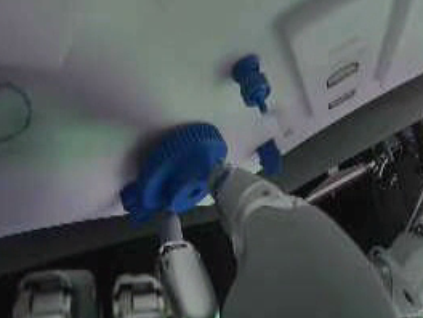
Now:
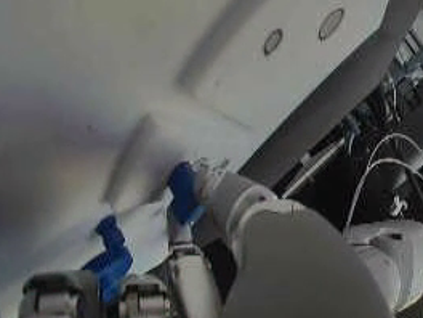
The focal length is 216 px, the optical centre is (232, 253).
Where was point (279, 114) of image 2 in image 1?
[395, 79]
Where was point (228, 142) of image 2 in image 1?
[366, 72]
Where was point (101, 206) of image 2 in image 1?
[272, 28]
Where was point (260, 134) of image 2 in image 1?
[375, 89]
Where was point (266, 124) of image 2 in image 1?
[385, 82]
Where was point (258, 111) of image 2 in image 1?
[398, 59]
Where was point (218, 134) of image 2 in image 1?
[374, 53]
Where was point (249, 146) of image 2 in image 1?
[362, 97]
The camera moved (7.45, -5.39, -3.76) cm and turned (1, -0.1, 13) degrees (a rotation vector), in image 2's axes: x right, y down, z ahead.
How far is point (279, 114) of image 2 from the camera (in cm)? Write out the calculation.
Match in image 1: (395, 79)
Lens distortion: too large to triangulate
Depth by eye ≈ 17.9 cm
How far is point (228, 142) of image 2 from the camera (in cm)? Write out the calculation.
Match in image 1: (366, 72)
Lens distortion: too large to triangulate
Depth by eye ≈ 15.7 cm
